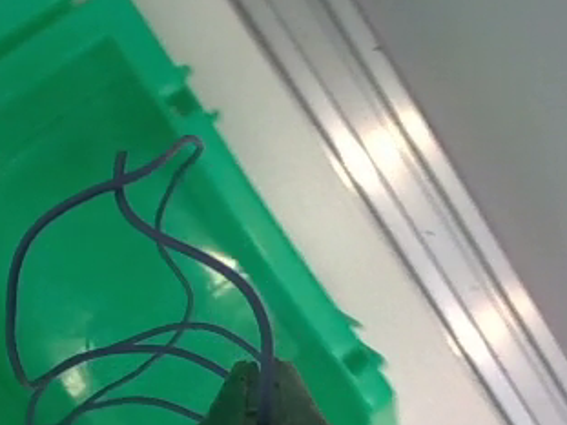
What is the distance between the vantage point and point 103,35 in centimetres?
19.0

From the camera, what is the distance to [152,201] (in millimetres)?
266

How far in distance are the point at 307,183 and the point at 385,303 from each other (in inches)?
2.34

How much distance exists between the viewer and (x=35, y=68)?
189 mm

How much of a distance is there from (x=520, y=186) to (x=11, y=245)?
193mm

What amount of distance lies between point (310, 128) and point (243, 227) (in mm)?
95

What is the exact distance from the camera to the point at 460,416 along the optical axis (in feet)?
0.985

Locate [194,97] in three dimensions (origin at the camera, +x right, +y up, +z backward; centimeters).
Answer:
(-2.4, 3.1, -19.5)

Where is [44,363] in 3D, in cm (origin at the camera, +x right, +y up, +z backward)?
(-9.1, -5.7, -26.3)

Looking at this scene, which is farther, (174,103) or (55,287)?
(55,287)

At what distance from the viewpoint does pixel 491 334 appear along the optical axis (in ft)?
0.994

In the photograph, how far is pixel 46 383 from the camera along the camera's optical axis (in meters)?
0.260

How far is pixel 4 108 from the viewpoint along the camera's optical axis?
0.640 feet

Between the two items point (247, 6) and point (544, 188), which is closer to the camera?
point (544, 188)

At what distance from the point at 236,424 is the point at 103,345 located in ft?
0.580

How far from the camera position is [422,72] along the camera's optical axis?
0.948ft

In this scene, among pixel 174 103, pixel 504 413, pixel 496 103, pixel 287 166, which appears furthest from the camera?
pixel 504 413
